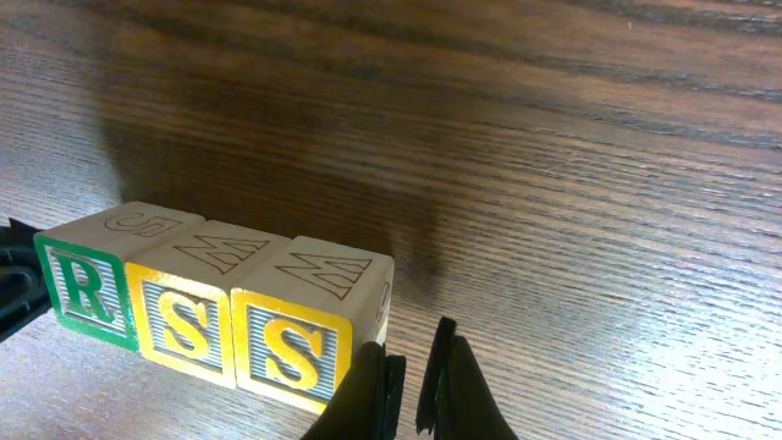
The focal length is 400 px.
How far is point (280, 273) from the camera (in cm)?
9.5
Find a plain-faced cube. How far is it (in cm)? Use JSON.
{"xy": [183, 275], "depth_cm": 9.3}
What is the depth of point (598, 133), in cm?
8.4
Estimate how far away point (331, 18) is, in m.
0.09
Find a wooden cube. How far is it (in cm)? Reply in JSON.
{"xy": [310, 300], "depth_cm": 8.7}
